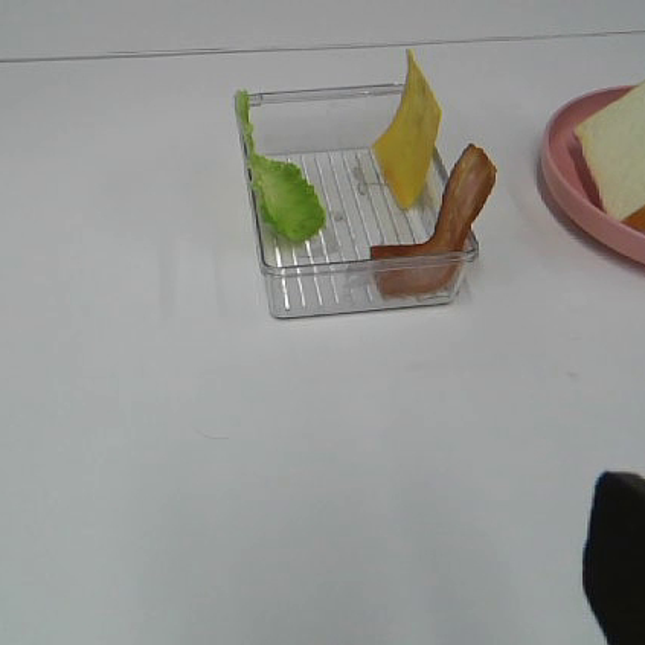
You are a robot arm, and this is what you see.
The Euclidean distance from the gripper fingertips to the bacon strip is 378 millimeters.
